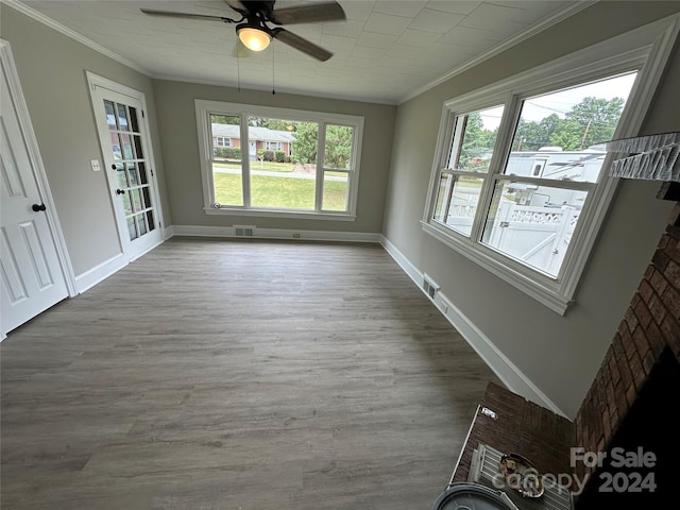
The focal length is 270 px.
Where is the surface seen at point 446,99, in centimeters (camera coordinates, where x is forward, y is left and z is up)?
(313, -124, 181)

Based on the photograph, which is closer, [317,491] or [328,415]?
[317,491]

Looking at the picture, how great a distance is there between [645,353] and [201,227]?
542 centimetres

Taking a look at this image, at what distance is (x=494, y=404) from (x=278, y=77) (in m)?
4.27

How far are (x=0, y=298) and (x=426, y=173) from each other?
4.39 m

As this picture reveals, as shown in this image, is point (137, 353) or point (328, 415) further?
point (137, 353)

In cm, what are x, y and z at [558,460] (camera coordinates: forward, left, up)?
(124, -101, -95)

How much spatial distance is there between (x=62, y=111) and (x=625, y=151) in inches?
164

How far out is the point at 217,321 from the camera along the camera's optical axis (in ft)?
8.46

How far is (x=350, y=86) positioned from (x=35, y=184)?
3.68 meters

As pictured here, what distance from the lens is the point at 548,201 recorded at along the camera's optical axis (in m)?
1.92

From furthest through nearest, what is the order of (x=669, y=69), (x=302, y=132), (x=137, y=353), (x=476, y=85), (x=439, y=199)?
(x=302, y=132), (x=439, y=199), (x=476, y=85), (x=137, y=353), (x=669, y=69)

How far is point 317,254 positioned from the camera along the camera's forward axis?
4527 millimetres

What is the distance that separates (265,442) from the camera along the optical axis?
60.7 inches

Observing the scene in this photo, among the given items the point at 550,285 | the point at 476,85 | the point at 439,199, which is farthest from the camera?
the point at 439,199

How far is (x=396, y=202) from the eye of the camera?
4.68m

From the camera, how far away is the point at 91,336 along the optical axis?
7.42ft

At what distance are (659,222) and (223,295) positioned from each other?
338cm

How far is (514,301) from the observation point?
2094mm

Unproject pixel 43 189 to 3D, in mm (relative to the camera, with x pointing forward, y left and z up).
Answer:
(2426, 2678, 589)

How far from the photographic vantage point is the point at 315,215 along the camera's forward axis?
516 centimetres

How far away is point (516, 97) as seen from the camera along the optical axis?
2154 mm

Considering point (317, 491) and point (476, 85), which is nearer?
point (317, 491)
